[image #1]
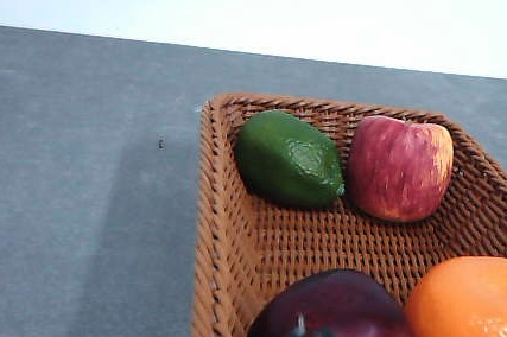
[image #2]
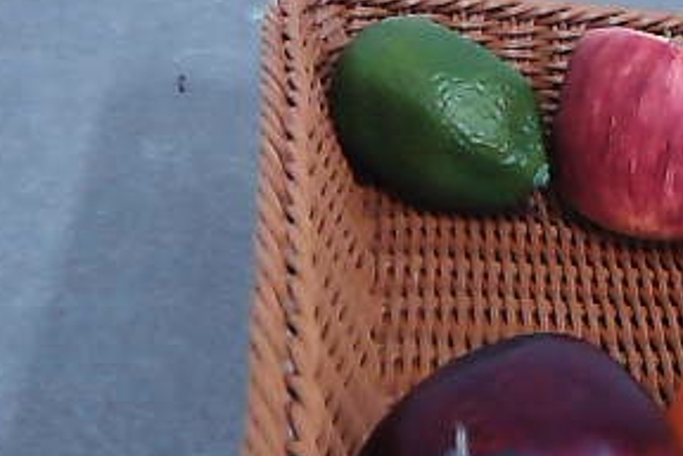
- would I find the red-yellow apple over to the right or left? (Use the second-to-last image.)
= right
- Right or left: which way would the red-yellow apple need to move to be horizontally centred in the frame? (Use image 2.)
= left
